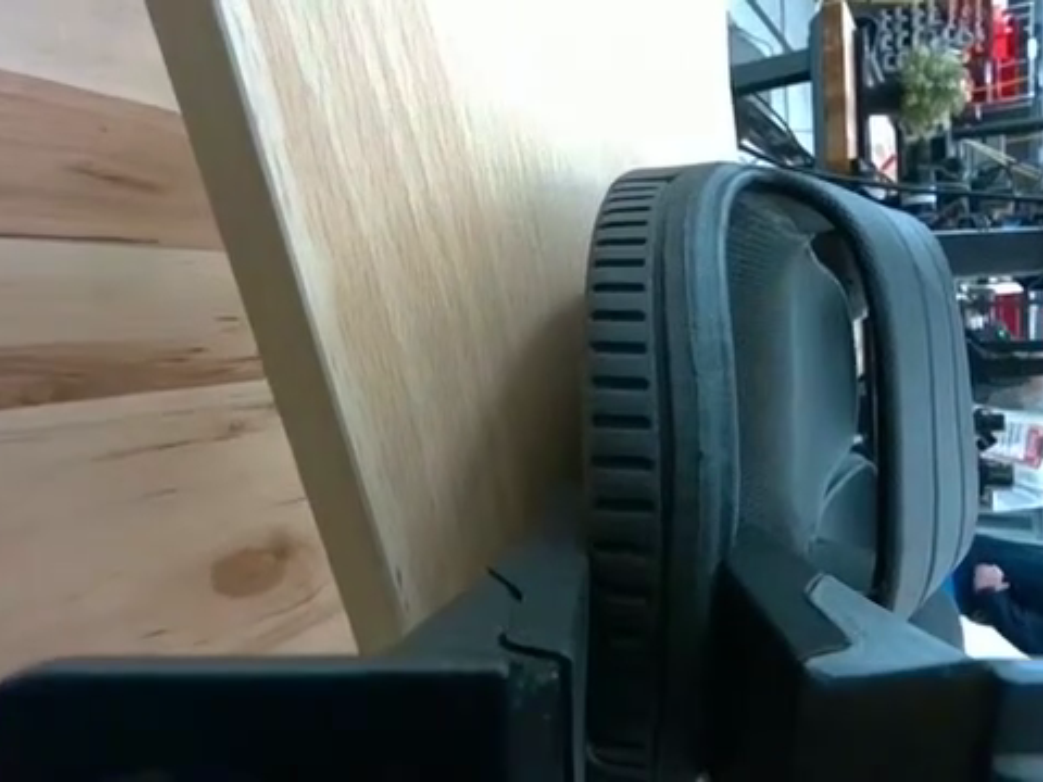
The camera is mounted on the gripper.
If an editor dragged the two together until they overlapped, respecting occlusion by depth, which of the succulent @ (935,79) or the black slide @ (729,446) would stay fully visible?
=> The black slide
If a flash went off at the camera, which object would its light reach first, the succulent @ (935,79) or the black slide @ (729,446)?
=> The black slide
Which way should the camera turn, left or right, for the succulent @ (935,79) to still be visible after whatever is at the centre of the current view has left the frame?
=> Right
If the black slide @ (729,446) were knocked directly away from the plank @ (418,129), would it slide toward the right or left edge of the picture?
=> Right
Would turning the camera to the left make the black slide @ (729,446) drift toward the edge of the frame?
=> Yes
